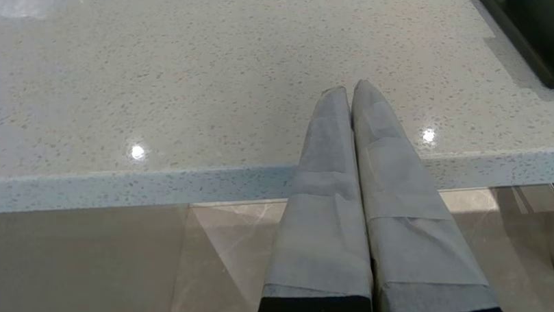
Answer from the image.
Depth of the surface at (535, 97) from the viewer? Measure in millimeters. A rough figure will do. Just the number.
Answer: 346
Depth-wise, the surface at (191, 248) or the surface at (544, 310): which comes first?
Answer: surface at (544, 310)
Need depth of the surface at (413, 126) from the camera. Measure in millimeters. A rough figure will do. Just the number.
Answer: 332
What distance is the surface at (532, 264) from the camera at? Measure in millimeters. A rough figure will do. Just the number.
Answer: 1143
